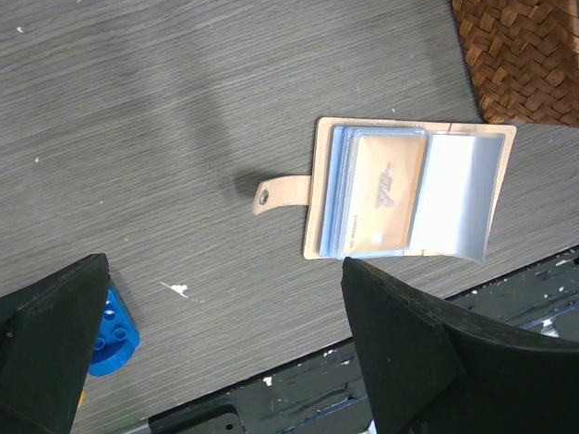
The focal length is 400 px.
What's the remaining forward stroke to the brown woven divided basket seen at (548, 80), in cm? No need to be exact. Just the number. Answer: 12
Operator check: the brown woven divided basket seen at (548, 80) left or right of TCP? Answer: right
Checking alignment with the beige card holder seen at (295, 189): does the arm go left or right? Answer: right
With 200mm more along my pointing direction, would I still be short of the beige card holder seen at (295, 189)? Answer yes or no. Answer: no
